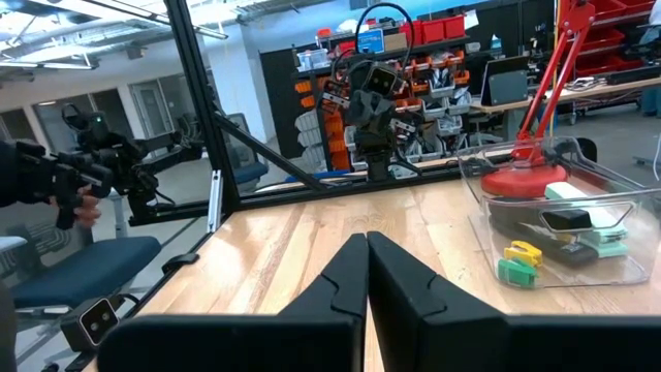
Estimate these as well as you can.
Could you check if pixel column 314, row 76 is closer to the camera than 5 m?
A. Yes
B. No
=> A
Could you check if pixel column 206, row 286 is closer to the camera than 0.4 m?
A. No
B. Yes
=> A
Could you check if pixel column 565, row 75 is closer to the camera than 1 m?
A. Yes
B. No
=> A
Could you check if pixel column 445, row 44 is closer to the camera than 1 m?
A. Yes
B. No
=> B
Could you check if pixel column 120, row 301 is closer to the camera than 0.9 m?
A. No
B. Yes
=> B
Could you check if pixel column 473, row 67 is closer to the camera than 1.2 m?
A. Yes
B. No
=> B
